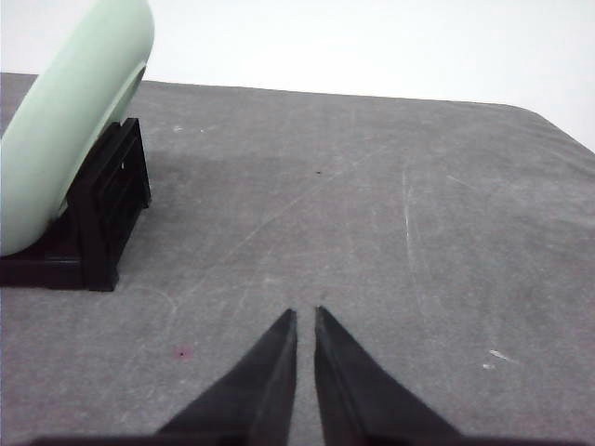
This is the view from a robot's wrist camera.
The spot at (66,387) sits 222 millimeters from the camera.
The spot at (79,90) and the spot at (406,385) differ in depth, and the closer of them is the spot at (79,90).
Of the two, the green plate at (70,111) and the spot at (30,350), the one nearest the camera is the green plate at (70,111).
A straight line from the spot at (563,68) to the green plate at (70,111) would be 739 millimeters long.
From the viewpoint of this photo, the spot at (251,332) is 264 millimeters away.
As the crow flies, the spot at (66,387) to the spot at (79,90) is 153 millimeters.
